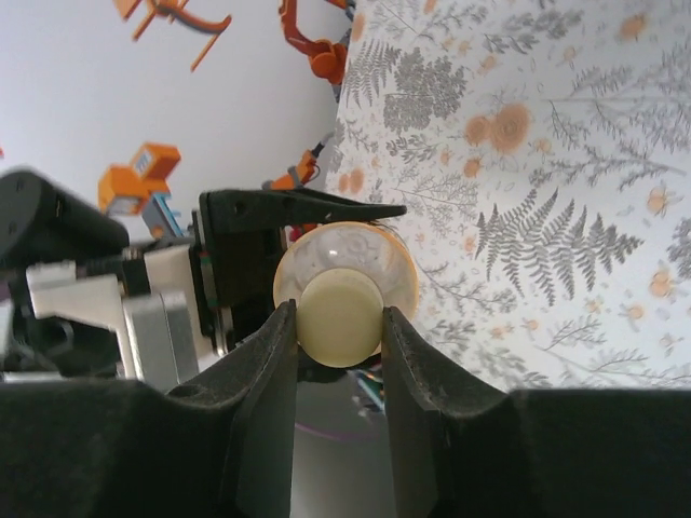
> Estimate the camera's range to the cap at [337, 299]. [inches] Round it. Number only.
5
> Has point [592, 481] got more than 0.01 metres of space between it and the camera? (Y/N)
Y
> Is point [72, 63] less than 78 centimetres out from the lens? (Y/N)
Y
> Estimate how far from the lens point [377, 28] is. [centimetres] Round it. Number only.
61
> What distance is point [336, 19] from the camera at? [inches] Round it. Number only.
29
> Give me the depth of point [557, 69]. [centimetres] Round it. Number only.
36
